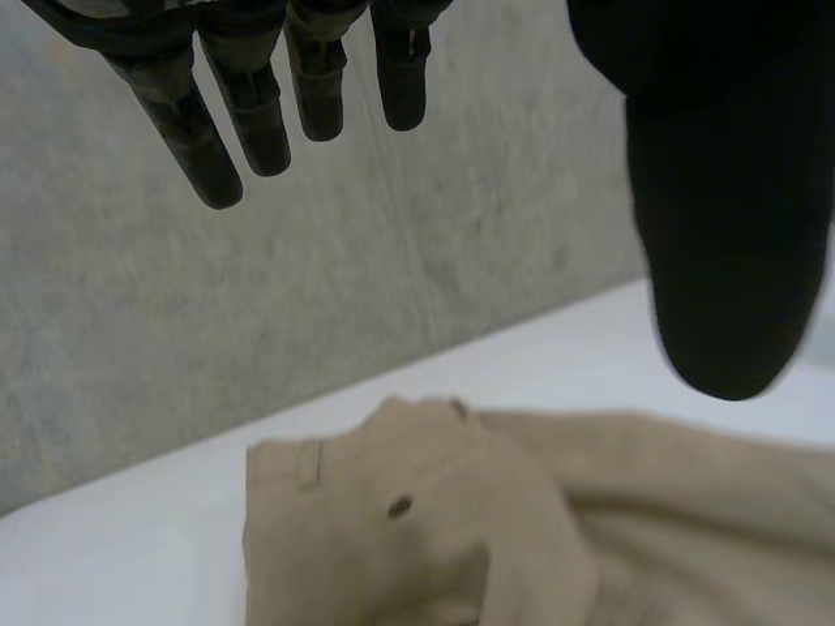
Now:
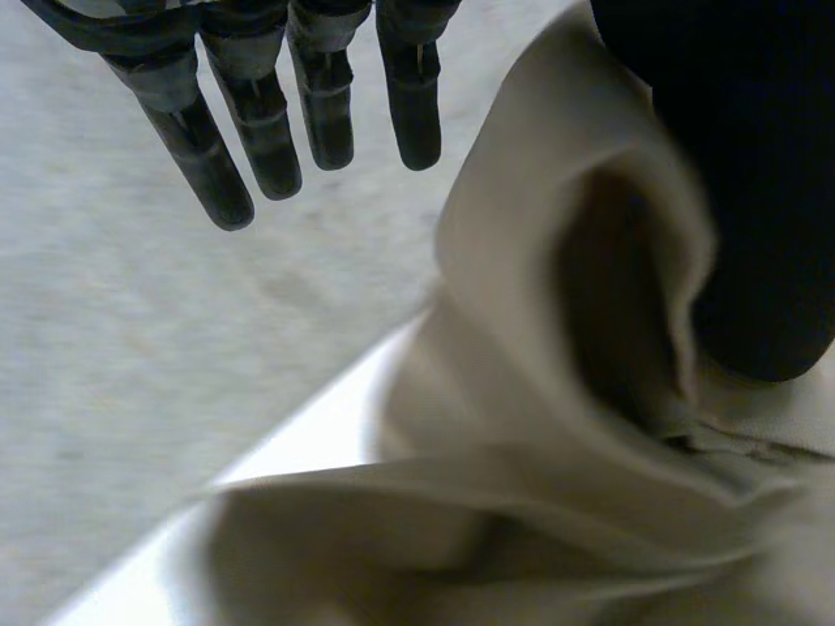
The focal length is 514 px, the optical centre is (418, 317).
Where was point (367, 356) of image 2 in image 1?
[474, 341]
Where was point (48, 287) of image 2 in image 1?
[289, 216]
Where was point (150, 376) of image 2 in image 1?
[329, 300]
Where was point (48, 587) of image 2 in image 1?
[224, 413]
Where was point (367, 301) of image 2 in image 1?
[489, 301]
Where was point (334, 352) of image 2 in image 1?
[453, 329]
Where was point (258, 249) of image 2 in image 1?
[432, 236]
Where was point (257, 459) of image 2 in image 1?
[380, 386]
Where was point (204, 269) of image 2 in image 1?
[390, 238]
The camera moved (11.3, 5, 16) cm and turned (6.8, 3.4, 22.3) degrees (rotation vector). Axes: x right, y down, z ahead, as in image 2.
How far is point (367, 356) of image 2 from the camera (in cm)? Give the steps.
Match in image 1: (474, 341)
Lens distortion: small
Corrected for the turn = (474, 341) rotated by (-6.8, -3.4, -22.3) degrees = (461, 384)
Shift in x = 461 - 367 = 94 px
Pixels from centre = 461 - 418 = 43 px
Depth = (focal length * move right - pixels from centre * move ahead) / shift = (514 * 11.3 - 43 * 16) / 94 = (5808.2 - 688) / 94 = 5120.2 / 94 = 54.5 cm
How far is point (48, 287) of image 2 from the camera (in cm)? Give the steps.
Match in image 1: (289, 216)
Lens distortion: small
Corrected for the turn = (289, 216) rotated by (-6.8, -3.4, -22.3) degrees = (241, 338)
Shift in x = 241 - 48 = 193 px
Pixels from centre = 241 - 418 = -177 px
Depth = (focal length * move right - pixels from centre * move ahead) / shift = (514 * 11.3 - (-177) * 16) / 193 = (5808.2 - (-2832)) / 193 = 8640.2 / 193 = 44.8 cm
